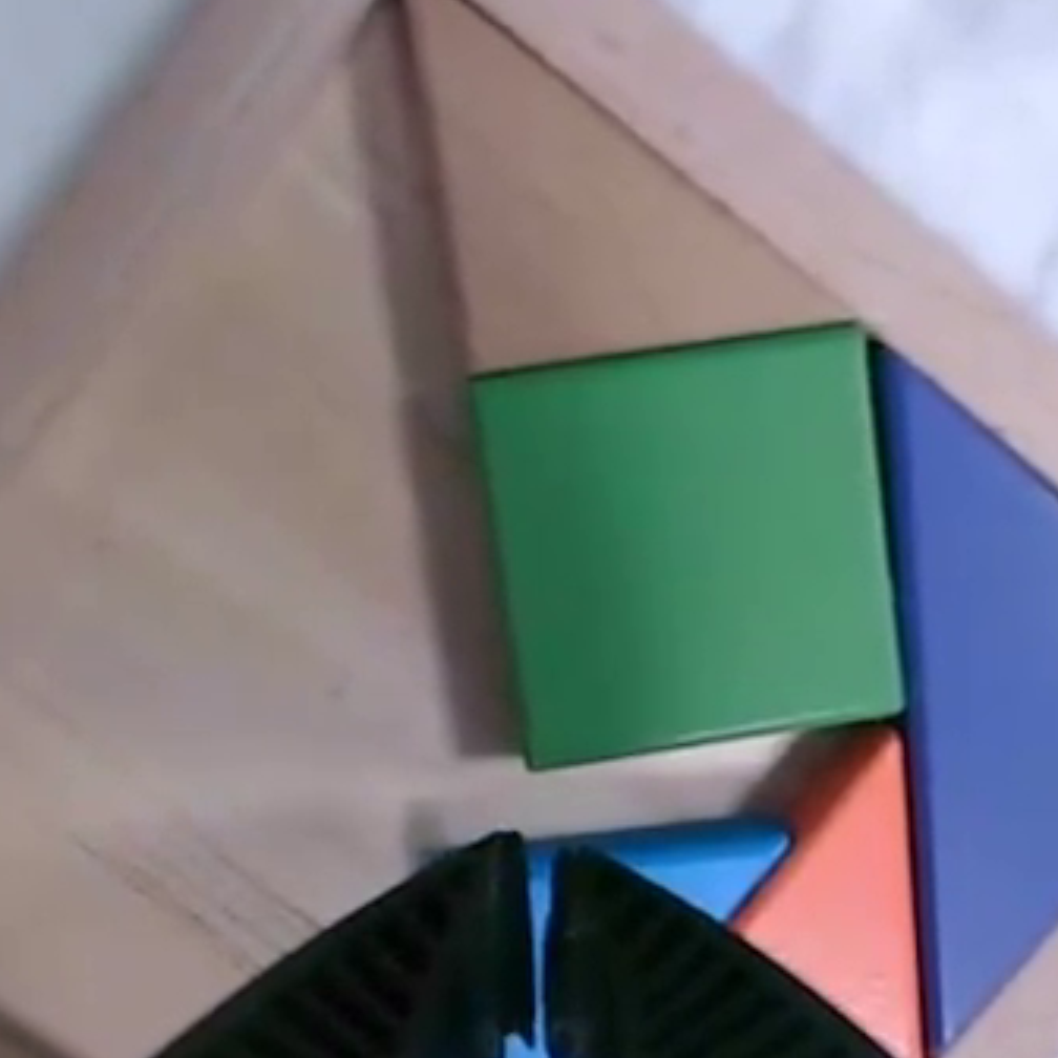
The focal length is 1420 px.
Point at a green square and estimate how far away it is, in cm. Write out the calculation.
Location: (684, 492)
Opposite edges: (667, 351), (725, 734)
Size in pixels = sqrt((725 - 667)^2 + (734 - 351)^2) = 387 px
Actual size ≈ 3.4 cm
Distance = focal length * actual size / size in pixels = 1420 * 3.4 / 387 = 12.5 cm
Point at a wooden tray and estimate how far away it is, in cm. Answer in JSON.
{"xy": [127, 681], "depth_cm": 13.1}
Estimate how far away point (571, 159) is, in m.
0.12
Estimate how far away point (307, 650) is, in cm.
13.1
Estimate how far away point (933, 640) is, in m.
0.13
